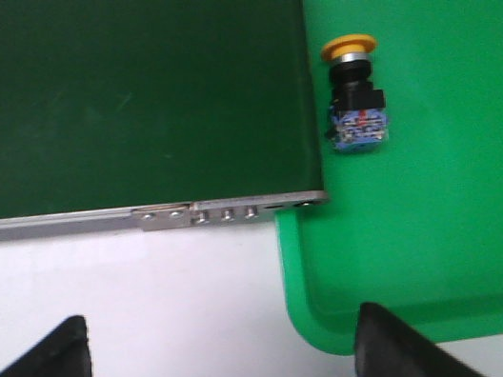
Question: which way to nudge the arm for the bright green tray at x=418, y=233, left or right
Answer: Right

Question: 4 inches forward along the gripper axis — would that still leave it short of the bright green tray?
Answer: Yes

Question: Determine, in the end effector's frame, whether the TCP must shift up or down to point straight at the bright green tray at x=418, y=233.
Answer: Down

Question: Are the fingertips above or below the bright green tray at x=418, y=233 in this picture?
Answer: Below

